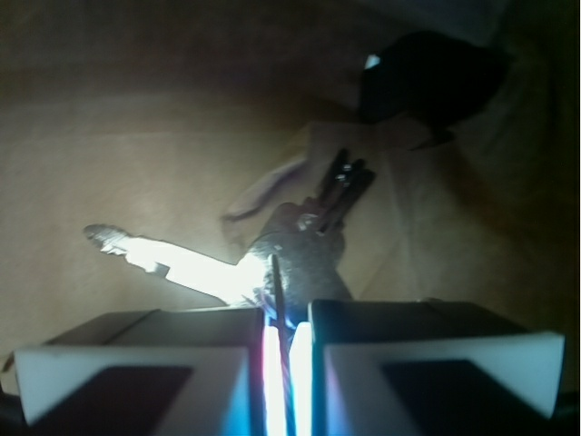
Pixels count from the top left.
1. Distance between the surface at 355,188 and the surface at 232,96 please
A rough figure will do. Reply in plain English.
Around 48 millimetres.
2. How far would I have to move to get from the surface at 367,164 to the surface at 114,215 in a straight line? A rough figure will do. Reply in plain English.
It comes to 75 millimetres.
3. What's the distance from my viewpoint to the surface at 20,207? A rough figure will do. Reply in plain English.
Close to 75 millimetres.
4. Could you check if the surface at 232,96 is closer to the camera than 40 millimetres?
no
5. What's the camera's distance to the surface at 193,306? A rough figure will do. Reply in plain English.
Approximately 80 millimetres.
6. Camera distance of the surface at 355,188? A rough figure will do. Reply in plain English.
92 millimetres or so.
